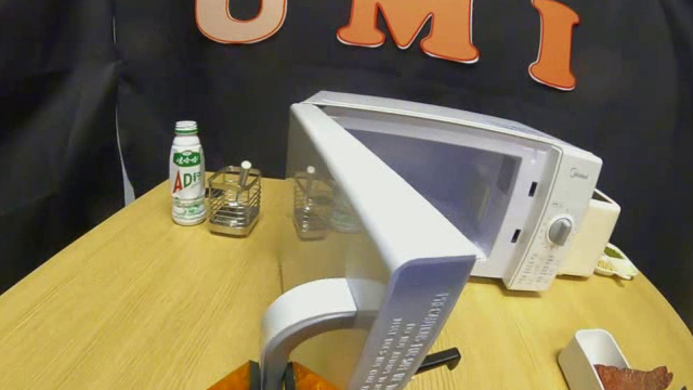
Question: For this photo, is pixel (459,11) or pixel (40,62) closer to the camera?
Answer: pixel (40,62)

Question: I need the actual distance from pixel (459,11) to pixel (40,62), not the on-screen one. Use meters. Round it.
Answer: 1.02

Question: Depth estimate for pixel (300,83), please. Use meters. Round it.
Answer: 0.84

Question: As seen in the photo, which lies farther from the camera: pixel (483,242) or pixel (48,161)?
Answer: pixel (48,161)

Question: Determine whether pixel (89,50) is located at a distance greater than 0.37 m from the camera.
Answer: yes

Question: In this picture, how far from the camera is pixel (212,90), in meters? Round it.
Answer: 0.86

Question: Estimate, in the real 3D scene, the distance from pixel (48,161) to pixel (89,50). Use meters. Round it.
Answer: 0.37

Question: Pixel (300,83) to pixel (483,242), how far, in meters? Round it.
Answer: 0.61

